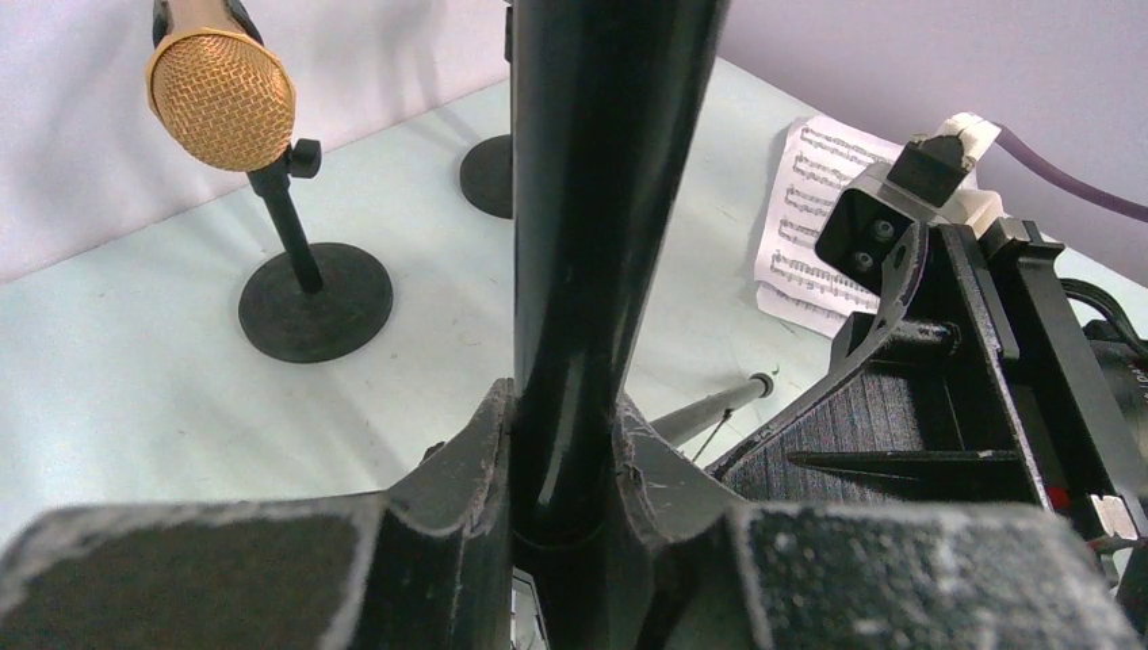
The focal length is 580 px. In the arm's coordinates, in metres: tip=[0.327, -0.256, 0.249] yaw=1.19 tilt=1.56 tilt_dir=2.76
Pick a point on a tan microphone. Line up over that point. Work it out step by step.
Tan microphone: at (221, 88)
Going straight down, the gripper lands at: (540, 617)
Gap right in the image ≈ -0.123 m
Gap up in the image ≈ 0.111 m
Image right, in the arm's axes = (cos(yaw), sin(yaw)) = (cos(1.19), sin(1.19)) = (0.372, 0.928)
Image up, in the arm's axes = (-sin(yaw), cos(yaw)) = (-0.928, 0.372)
Move = gap right · image right + gap up · image up = -0.123 · (0.372, 0.928) + 0.111 · (-0.928, 0.372) = (-0.149, -0.073) m
Goal = tip + move = (0.327, -0.256) + (-0.149, -0.073) = (0.178, -0.329) m
Length of the move = √((-0.149)² + (-0.073)²) = 0.166 m
Lined up before moving (within 0.02 m)? 0.166 ≥ 0.02, so no
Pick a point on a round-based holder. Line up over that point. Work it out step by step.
Round-based holder: at (305, 328)
Going straight down, the gripper lands at: (540, 617)
Gap right in the image ≈ -0.181 m
Gap up in the image ≈ 0.188 m
Image right, in the arm's axes = (cos(yaw), sin(yaw)) = (cos(1.19), sin(1.19)) = (0.372, 0.928)
Image up, in the arm's axes = (-sin(yaw), cos(yaw)) = (-0.928, 0.372)
Move = gap right · image right + gap up · image up = -0.181 · (0.372, 0.928) + 0.188 · (-0.928, 0.372) = (-0.242, -0.098) m
Goal = tip + move = (0.327, -0.256) + (-0.242, -0.098) = (0.085, -0.354) m
Length of the move = √((-0.242)² + (-0.098)²) = 0.261 m
Lined up before moving (within 0.02 m)? 0.261 ≥ 0.02, so no
